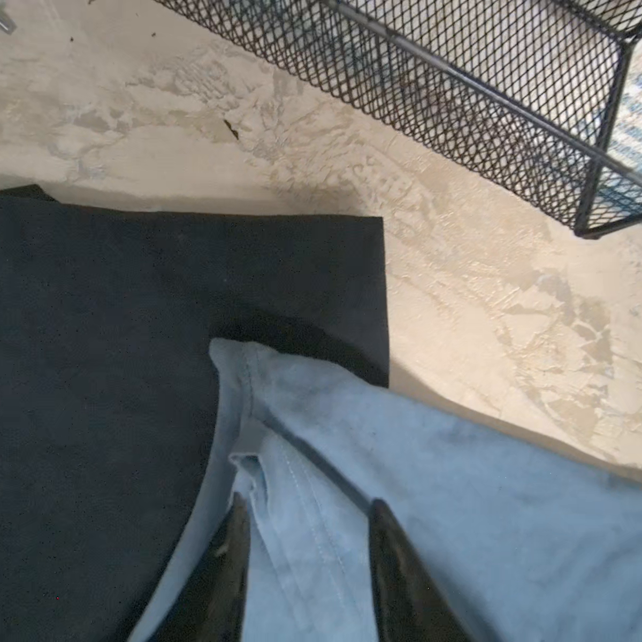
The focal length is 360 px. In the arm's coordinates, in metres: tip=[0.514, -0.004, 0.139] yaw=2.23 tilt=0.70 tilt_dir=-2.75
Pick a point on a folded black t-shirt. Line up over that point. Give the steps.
Folded black t-shirt: pixel (37, 360)
Where the gripper would land: (267, 459)
Gap right in the picture ≈ -0.108 m
Gap up in the picture ≈ 0.044 m
Picture right, in the arm's axes = (cos(yaw), sin(yaw)) = (cos(2.23), sin(2.23)) = (-0.612, 0.790)
Picture up, in the arm's axes = (-sin(yaw), cos(yaw)) = (-0.790, -0.612)
Move = gap right * picture right + gap up * picture up = -0.108 * (-0.612, 0.790) + 0.044 * (-0.790, -0.612) = (0.031, -0.112) m
New position = tip + move = (0.514, -0.004) + (0.031, -0.112) = (0.545, -0.116) m
Distance to move = sqrt(0.031^2 + (-0.112)^2) = 0.116 m
Already lined up (within 0.02 m)? 0.116 >= 0.02, so no
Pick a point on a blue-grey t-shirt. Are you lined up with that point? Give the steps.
Blue-grey t-shirt: pixel (481, 528)
Where the gripper would land: (267, 459)
Gap right in the picture ≈ 0.135 m
Gap up in the picture ≈ -0.048 m
Picture right, in the arm's axes = (cos(yaw), sin(yaw)) = (cos(2.23), sin(2.23)) = (-0.612, 0.790)
Picture up, in the arm's axes = (-sin(yaw), cos(yaw)) = (-0.790, -0.612)
Move = gap right * picture right + gap up * picture up = 0.135 * (-0.612, 0.790) + (-0.048) * (-0.790, -0.612) = (-0.045, 0.136) m
New position = tip + move = (0.514, -0.004) + (-0.045, 0.136) = (0.469, 0.132) m
Distance to move = sqrt((-0.045)^2 + 0.136^2) = 0.143 m
Lined up (within 0.02 m)? 0.143 >= 0.02, so no
